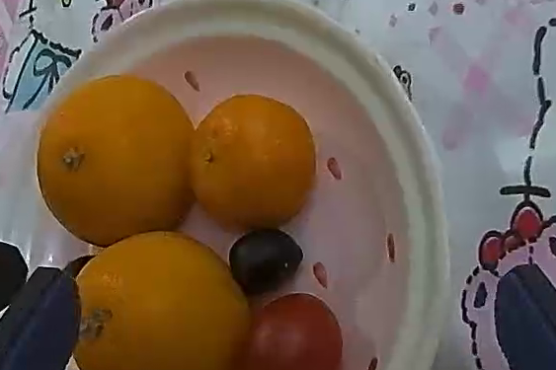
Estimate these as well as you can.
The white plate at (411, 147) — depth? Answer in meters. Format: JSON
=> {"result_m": 0.169}
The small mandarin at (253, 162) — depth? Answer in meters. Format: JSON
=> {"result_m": 0.187}
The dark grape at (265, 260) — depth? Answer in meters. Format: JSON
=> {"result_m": 0.188}
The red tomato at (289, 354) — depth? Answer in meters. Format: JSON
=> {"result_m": 0.164}
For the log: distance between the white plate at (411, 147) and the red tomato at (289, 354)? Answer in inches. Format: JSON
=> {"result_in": 2.7}
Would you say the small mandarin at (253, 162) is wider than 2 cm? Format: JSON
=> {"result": true}
